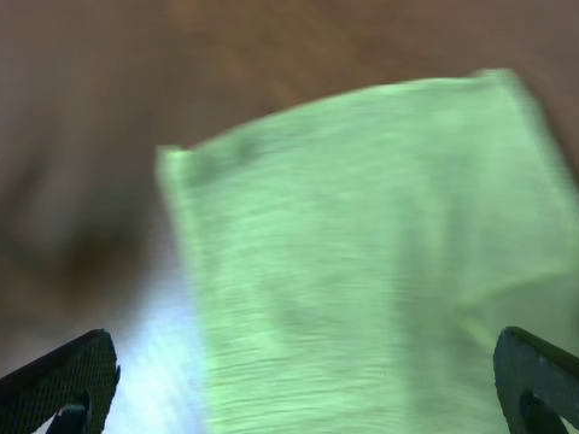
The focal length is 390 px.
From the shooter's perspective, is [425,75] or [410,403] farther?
[425,75]

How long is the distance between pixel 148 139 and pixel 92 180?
48 mm

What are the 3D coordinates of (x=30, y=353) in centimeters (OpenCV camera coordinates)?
(-16.3, 8.6, 24.9)

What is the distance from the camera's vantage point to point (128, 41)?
0.28m

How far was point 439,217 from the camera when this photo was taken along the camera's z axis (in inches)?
8.50

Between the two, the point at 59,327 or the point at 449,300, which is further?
the point at 59,327

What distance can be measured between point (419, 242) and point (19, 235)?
261 mm

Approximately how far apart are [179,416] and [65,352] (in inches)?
6.61

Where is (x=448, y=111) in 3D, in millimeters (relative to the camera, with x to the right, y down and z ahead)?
(93, -62, 227)

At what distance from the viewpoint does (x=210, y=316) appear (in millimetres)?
231

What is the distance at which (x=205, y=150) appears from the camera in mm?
253

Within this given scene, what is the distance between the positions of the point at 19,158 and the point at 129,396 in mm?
184

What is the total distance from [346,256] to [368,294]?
24 millimetres

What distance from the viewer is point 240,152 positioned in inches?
9.77

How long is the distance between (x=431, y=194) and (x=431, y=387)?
10.3 cm

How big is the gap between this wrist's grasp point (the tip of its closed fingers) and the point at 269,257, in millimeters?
137

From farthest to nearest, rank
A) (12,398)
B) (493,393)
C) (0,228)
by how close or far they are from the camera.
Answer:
(0,228), (493,393), (12,398)

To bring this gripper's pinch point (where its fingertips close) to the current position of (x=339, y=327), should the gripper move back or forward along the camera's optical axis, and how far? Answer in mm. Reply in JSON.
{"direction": "forward", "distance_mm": 120}

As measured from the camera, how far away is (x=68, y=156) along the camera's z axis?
27.4 centimetres

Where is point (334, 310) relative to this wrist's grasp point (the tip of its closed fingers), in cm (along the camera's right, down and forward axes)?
(2.3, 1.8, 12.2)

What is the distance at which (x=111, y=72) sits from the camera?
0.28 meters

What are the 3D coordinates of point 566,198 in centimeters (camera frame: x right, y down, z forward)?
(14.9, -1.0, 20.5)

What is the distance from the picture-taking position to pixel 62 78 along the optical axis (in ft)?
0.95

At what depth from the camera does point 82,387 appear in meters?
0.08

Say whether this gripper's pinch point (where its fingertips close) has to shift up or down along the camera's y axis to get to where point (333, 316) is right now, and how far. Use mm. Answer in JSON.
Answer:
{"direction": "down", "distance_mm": 21}

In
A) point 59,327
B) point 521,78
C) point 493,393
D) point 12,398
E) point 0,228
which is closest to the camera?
point 12,398

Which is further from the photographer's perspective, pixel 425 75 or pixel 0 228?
pixel 0 228
